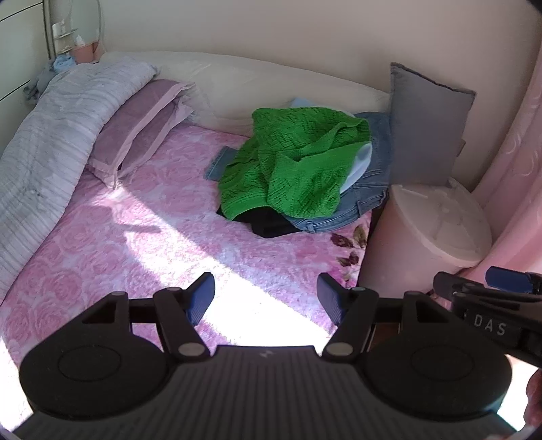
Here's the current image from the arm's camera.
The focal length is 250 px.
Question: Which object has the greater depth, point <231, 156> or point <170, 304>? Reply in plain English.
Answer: Of point <231, 156> and point <170, 304>, the more distant from the viewpoint is point <231, 156>.

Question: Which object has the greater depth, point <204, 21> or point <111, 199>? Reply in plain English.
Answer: Of point <204, 21> and point <111, 199>, the more distant from the viewpoint is point <204, 21>.

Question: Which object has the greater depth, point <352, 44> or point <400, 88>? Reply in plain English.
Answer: Of point <352, 44> and point <400, 88>, the more distant from the viewpoint is point <352, 44>.

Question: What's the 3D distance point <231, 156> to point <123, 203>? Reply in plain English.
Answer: Point <123, 203> lies at a distance from point <231, 156> of about 38.0 cm.

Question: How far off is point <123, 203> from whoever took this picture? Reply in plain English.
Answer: The camera sees point <123, 203> at a depth of 67.2 cm.

